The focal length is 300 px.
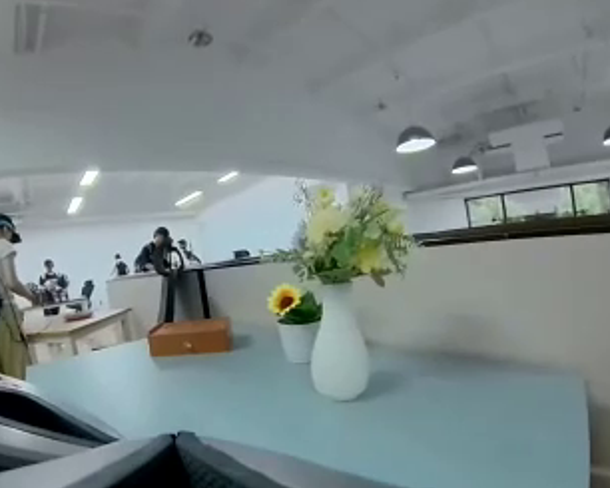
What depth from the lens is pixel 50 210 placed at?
3.966m

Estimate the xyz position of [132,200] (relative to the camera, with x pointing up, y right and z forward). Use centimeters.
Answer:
(88.9, -301.8, 482.2)

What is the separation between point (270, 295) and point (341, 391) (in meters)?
0.585

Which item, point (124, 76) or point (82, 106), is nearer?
point (82, 106)

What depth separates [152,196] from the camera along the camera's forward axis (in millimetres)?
5044

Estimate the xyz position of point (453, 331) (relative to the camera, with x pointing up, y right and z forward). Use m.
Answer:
(-0.183, 0.342, 0.687)

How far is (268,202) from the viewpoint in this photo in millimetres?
6111

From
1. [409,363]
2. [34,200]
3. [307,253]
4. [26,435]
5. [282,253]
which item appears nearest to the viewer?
[26,435]

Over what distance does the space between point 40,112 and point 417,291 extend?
3.092 meters

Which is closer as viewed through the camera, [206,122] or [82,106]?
[82,106]

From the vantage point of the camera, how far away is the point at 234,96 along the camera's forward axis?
138.82 inches

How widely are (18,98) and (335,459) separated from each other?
10.797ft

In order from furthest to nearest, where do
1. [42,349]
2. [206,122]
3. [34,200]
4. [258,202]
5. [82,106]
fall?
1. [258,202]
2. [34,200]
3. [206,122]
4. [82,106]
5. [42,349]

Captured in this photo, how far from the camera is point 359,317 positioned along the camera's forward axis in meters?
0.833

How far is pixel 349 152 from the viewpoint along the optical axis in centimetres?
504.4

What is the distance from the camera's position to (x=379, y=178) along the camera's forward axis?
5.665 m

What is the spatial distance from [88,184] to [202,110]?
2788 mm

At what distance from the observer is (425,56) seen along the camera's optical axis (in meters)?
3.990

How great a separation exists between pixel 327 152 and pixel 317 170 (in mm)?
350

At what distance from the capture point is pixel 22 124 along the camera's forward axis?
1797 millimetres

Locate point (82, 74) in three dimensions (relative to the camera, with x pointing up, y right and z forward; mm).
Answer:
(1779, -1964, 2228)

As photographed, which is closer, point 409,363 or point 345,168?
point 409,363

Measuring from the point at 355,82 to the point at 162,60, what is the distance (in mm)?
2688
